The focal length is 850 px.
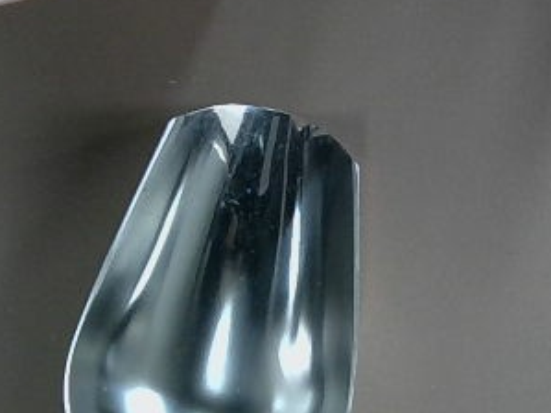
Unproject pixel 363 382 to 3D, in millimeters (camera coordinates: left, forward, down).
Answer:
(-34, 326, 68)

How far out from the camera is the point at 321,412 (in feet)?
0.963

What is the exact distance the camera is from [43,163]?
12.79 inches

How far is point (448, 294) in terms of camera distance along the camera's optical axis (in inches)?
12.69

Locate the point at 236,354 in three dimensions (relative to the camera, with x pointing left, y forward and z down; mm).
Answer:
(14, 301, 52)

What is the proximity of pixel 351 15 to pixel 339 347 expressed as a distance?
0.400 ft

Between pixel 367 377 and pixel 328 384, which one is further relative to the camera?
pixel 367 377

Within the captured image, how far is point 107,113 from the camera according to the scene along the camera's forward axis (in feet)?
1.058

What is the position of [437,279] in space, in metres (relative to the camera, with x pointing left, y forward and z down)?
(-0.062, 0.322, 0.028)

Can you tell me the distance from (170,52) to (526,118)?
0.444 ft

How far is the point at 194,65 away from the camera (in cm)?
32.0

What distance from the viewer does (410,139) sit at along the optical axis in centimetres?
31.8

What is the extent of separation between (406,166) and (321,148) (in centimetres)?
3.5

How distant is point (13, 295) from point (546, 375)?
0.206 metres

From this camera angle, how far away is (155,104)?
321 millimetres

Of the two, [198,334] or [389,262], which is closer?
[198,334]

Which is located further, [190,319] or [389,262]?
[389,262]

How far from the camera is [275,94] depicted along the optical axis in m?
0.319

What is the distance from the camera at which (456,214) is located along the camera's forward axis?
0.320 m

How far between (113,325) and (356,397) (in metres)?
0.098
